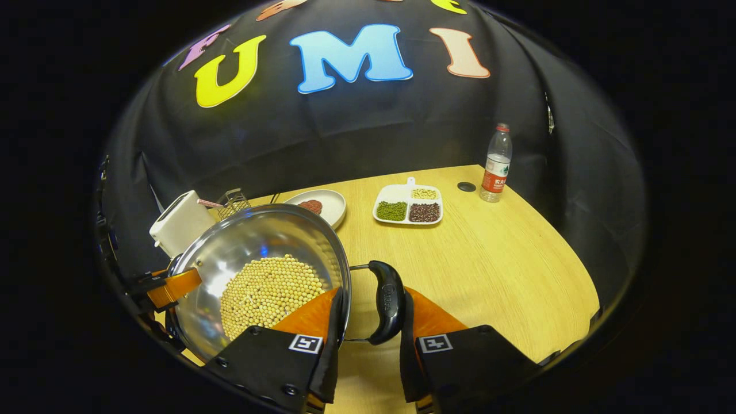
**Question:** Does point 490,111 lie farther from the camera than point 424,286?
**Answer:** yes

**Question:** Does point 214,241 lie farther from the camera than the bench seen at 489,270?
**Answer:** no

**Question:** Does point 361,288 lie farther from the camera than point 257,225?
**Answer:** yes

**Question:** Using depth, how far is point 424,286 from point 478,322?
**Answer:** about 0.118m

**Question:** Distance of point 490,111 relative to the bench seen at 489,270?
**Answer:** about 0.628m

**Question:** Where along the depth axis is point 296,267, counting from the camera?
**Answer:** about 0.214m

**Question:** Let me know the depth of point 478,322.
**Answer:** about 0.190m

